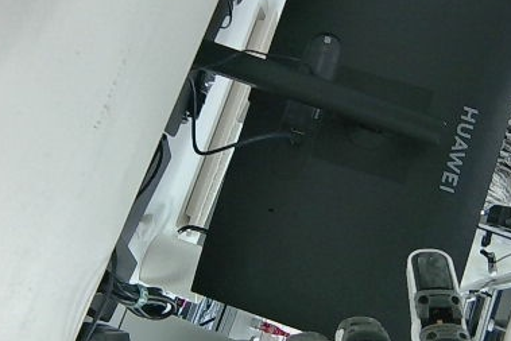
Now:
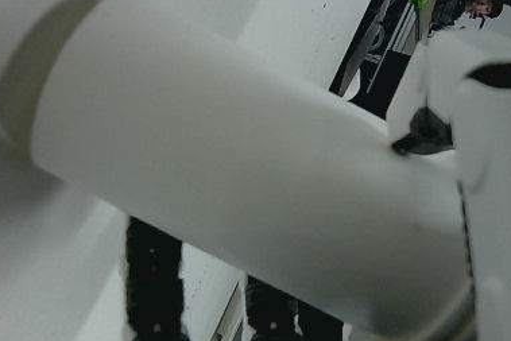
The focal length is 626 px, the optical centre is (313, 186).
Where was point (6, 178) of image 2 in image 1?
out of view
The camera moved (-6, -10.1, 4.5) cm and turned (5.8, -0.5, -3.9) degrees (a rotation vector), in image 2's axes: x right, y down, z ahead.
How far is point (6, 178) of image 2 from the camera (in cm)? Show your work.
Match in image 1: out of view, so can't triangulate
Depth ≈ 16.4 cm
